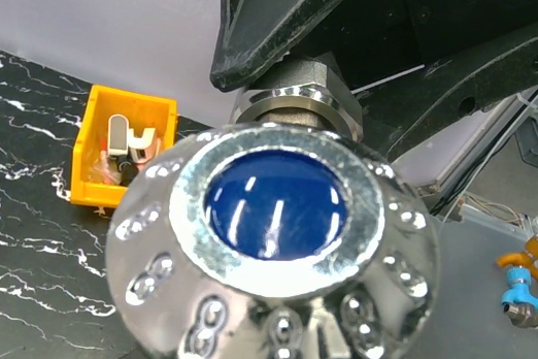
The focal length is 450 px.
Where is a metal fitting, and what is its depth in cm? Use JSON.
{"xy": [299, 95], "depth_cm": 12.2}
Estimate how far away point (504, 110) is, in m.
0.69
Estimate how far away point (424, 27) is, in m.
0.18
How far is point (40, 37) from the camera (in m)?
0.74
